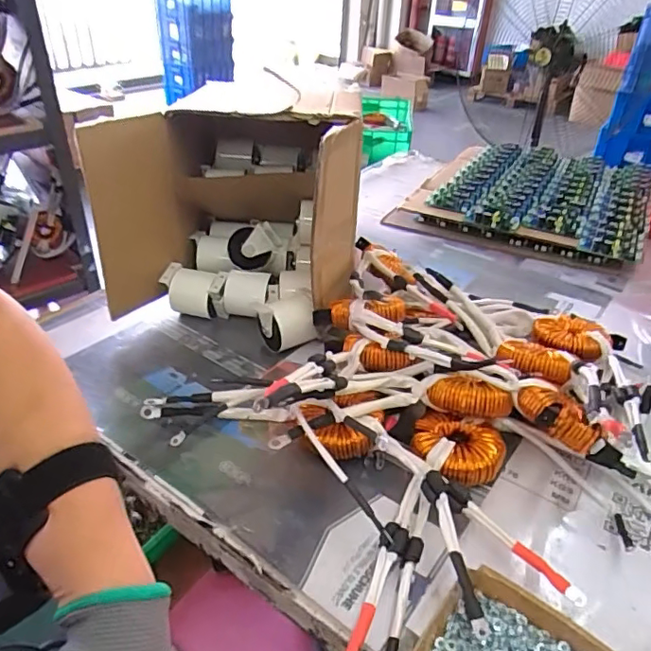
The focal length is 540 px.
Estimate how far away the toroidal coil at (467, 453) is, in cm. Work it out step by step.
Opposite edges: (411, 438), (504, 461)
Actual size ≈ 11.9 cm
Size in the image = √((504 − 411)² + (461 − 438)²) = 96 px
Distance from the camera = focal length × actual size / size in the image = 540 × 11.9 / 96 = 66.9 cm
